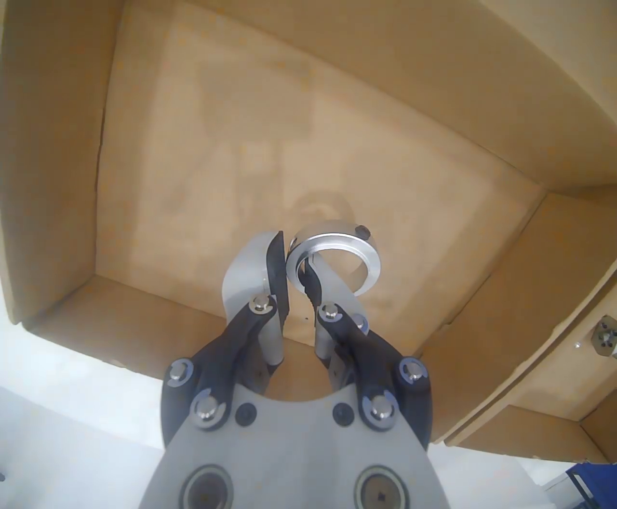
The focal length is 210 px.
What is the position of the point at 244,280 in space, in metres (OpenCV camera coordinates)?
(-0.026, 0.014, 0.106)

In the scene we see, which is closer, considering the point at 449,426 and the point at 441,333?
the point at 449,426

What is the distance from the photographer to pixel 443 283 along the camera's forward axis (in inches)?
7.80

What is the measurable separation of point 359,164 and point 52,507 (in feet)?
2.05

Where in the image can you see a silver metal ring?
(371, 263)

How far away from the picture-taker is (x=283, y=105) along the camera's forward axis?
14.4 centimetres

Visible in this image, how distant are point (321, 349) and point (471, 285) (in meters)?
0.18

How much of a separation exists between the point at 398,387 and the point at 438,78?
0.15m

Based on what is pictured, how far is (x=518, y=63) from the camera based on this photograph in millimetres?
93

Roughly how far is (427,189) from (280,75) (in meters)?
0.13

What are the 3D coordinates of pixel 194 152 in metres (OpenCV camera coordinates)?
(-0.071, -0.071, 0.151)

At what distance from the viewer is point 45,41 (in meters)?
0.10

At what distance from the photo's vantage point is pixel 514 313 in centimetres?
16.0

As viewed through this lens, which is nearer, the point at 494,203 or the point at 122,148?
the point at 122,148

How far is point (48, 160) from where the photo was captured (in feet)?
0.38

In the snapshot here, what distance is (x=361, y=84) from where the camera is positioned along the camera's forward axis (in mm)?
140

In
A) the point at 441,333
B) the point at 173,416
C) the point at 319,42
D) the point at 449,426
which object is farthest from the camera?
the point at 441,333

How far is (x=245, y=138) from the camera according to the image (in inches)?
5.88
